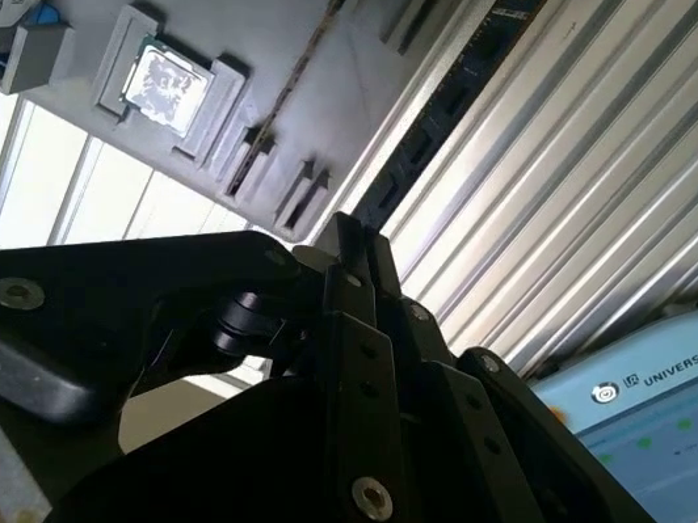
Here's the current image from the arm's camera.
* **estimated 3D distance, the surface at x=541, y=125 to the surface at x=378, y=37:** 103 mm
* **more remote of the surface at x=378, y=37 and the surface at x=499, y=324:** the surface at x=499, y=324
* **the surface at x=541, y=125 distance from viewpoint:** 290 mm
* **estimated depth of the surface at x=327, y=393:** 77 mm
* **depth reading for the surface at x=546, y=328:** 353 mm
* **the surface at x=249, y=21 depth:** 255 mm
